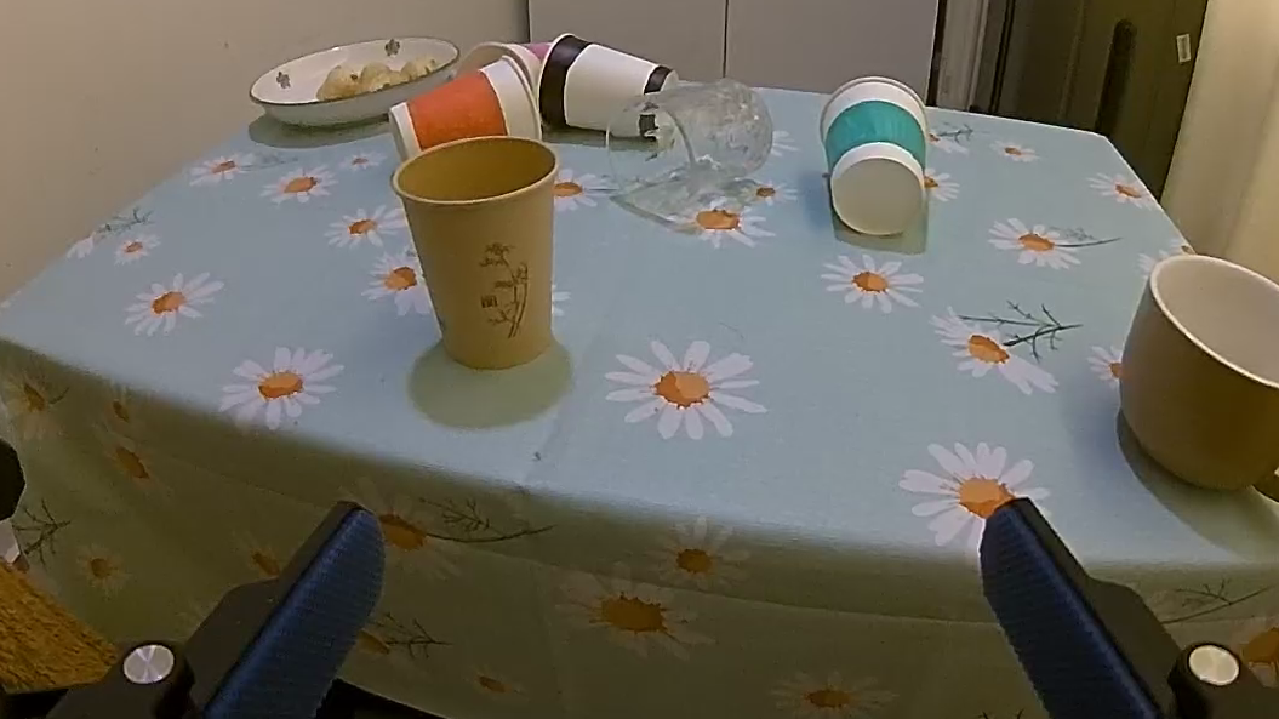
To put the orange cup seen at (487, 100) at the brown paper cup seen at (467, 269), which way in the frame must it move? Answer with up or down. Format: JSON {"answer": "down"}
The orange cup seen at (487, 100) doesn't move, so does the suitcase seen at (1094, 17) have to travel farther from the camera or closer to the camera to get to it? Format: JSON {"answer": "closer"}
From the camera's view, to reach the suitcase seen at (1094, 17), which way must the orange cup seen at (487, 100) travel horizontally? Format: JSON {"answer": "right"}
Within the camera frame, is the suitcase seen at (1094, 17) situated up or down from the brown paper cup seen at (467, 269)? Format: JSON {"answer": "up"}
